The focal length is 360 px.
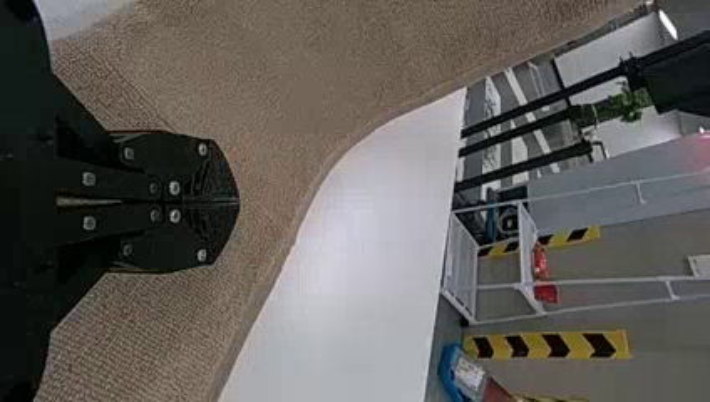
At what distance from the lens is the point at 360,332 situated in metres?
0.298

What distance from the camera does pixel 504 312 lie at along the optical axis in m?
2.055

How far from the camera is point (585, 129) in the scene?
9.216 m

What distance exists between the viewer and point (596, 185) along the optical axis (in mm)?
2246

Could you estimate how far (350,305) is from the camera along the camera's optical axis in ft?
0.974

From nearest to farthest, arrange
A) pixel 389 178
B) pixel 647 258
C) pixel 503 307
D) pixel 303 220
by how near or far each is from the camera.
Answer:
pixel 303 220 < pixel 389 178 < pixel 647 258 < pixel 503 307

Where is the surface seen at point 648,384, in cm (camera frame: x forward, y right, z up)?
(181.4, 144.9, -93.0)

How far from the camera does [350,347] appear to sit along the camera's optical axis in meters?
0.284

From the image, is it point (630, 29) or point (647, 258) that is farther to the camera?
point (630, 29)

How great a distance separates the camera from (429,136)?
50.4cm

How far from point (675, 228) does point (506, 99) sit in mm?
3365

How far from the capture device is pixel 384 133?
0.415 metres

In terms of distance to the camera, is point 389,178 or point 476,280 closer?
point 389,178

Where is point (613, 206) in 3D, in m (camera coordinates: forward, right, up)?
(2.078, 1.459, -0.043)

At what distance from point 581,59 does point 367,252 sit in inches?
379.41

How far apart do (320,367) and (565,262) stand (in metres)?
2.176

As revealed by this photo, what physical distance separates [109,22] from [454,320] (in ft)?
7.203

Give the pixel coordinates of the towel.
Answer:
(277, 92)
